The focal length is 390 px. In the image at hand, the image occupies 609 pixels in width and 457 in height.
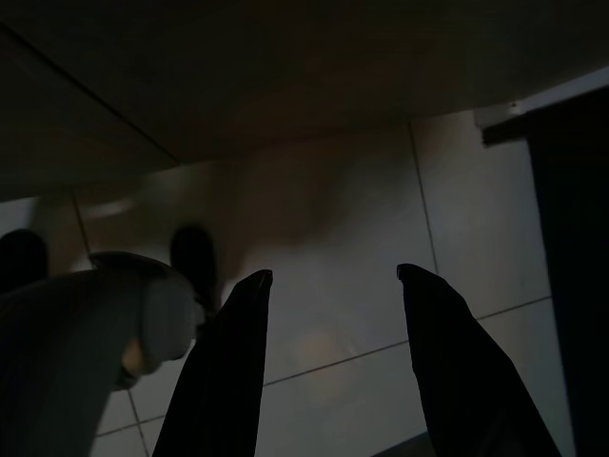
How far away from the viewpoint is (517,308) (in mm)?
697

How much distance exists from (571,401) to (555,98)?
56.8 cm

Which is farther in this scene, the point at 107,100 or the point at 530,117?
the point at 530,117

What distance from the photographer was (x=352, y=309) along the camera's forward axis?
0.644 meters

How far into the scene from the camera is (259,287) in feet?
0.307

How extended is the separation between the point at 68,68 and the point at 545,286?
791 mm

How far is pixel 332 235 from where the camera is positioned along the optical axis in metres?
0.631

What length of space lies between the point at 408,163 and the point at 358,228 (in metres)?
0.142

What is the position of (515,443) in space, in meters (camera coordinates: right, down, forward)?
(0.035, 0.036, 0.063)

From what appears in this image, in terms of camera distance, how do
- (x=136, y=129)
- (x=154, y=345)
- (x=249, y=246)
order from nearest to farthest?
(x=154, y=345), (x=136, y=129), (x=249, y=246)

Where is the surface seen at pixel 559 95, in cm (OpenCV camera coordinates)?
(40.4, -19.9, 60.3)

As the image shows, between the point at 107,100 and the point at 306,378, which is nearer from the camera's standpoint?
the point at 107,100

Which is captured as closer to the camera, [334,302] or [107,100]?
[107,100]

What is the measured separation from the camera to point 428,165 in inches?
25.96

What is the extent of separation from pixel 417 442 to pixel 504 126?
1.921ft

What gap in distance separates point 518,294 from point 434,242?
0.194m

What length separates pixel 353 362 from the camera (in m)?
0.651

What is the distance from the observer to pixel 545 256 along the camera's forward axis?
0.707m

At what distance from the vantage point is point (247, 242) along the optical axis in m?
0.604

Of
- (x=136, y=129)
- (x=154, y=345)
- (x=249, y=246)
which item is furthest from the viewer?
(x=249, y=246)

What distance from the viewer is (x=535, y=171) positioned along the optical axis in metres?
0.690

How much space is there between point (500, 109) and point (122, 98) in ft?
2.090

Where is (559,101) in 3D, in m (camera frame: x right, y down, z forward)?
(0.406, -0.191, 0.607)
